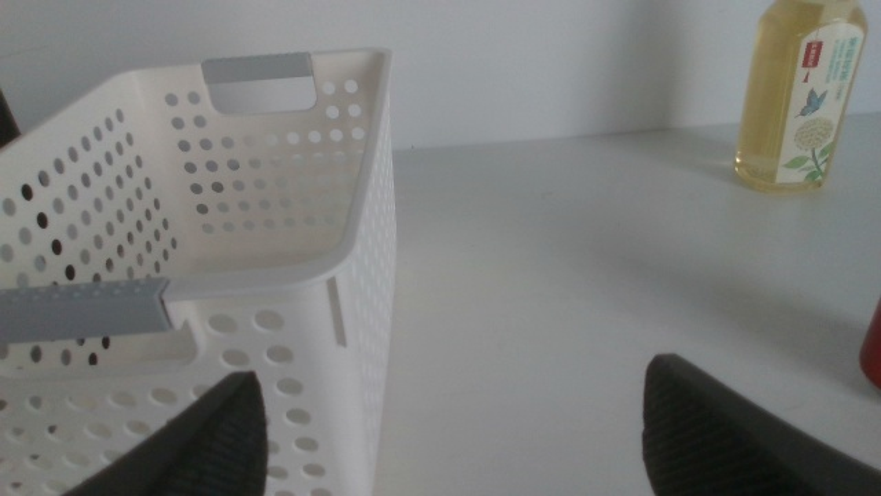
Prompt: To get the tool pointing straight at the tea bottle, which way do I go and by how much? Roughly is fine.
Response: 10 inches to the right, then 1 inch up

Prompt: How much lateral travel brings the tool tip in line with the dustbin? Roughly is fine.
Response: 5 inches to the left

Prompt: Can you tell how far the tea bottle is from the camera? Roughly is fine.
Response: 18 inches

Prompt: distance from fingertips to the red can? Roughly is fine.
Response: 11 inches

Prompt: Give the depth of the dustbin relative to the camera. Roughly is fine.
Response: 19 inches

